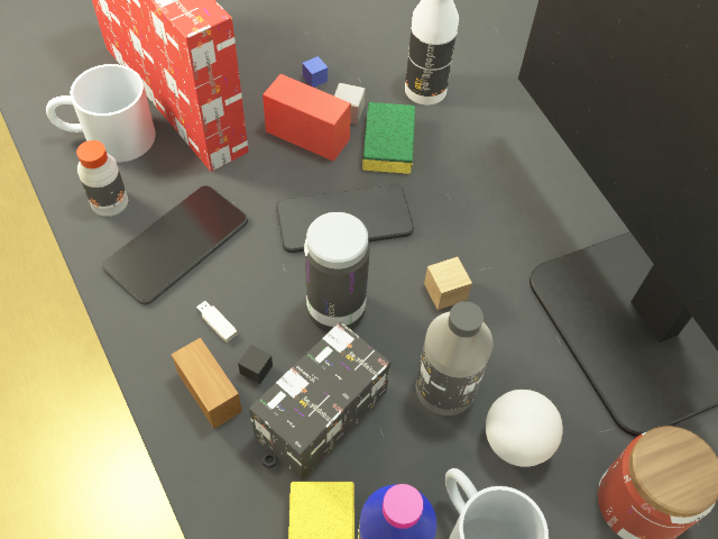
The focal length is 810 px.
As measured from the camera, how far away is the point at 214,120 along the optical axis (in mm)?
927

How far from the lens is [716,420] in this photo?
32.84 inches

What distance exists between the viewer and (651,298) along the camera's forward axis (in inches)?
33.72

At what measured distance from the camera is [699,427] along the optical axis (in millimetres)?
829

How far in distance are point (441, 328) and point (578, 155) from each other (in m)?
0.28

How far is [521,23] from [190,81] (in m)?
0.52

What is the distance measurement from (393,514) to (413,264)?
373mm

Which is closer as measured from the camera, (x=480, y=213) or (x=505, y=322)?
(x=505, y=322)

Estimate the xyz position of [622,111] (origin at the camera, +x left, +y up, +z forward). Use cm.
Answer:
(-25.5, 15.3, 78.4)

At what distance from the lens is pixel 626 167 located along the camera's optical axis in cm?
80.7

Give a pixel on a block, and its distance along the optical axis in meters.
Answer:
(306, 117), 0.964 meters

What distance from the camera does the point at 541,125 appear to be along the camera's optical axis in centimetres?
105.0

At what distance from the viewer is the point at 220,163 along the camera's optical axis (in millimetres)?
988

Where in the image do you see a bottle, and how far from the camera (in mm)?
(453, 359), 735 mm

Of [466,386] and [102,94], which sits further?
[102,94]

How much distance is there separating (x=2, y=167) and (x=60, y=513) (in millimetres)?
803

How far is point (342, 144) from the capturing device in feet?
3.31

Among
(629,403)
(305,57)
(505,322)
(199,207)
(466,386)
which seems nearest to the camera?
(466,386)

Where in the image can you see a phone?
(174, 244)

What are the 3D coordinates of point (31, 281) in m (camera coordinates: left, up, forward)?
(0.656, -0.024, 1.627)

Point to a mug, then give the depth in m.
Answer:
[494,512], 0.751 m
